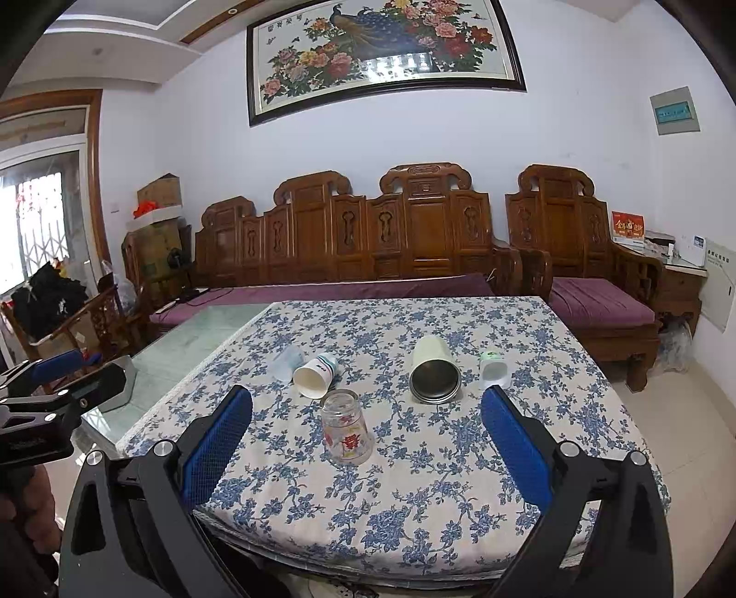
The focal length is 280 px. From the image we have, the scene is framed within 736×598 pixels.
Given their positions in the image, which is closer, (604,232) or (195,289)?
(604,232)

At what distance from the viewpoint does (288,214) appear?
1690 millimetres

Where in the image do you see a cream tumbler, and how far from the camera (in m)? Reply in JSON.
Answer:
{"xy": [434, 370], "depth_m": 0.489}

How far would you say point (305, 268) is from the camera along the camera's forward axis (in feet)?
5.58

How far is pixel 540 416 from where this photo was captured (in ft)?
1.26

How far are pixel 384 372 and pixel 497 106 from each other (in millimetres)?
1615

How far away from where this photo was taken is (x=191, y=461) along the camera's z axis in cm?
6.6

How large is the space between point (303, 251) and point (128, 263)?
1394mm

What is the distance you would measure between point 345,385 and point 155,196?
2.22m

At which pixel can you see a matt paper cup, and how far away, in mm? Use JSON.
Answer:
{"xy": [315, 375], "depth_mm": 505}

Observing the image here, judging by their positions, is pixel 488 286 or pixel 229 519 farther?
pixel 488 286

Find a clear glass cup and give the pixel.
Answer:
[346, 427]

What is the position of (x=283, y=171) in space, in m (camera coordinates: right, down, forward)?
(-0.543, -0.905, 1.640)

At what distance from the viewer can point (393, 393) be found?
20.24 inches

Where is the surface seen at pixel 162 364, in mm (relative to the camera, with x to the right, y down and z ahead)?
(-617, 164, 686)

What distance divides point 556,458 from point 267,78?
2.24m

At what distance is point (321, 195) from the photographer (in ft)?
5.27

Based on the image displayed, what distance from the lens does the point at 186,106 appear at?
1.58 meters

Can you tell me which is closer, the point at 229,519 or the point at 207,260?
the point at 229,519

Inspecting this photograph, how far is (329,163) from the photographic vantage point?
1.56 m
